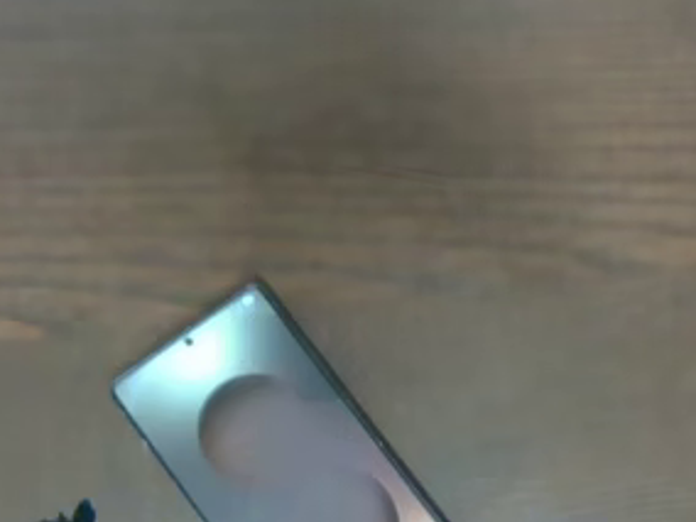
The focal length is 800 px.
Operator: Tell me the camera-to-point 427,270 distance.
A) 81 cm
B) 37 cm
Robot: B
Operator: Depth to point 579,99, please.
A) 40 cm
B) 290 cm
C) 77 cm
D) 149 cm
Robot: A
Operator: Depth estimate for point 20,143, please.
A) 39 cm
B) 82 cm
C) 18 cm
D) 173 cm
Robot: A
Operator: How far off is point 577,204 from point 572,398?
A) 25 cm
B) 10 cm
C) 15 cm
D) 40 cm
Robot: B
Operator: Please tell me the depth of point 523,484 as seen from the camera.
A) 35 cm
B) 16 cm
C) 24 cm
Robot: A
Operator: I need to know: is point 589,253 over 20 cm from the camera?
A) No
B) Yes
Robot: B
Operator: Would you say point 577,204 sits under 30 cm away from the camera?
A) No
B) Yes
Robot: A
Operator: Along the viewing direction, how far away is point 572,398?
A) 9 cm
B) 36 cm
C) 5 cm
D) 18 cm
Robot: B
